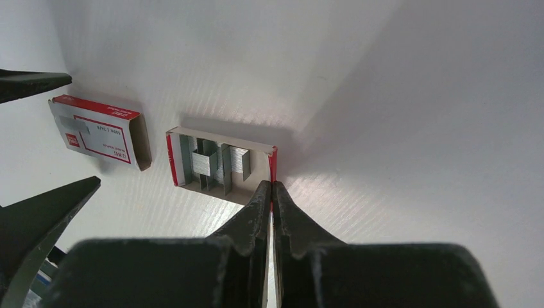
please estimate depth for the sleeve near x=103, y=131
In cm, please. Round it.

Roughly 18 cm.

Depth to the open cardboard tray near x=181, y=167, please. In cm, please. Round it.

Roughly 17 cm.

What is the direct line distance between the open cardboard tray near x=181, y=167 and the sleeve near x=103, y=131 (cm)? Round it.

Roughly 6 cm.

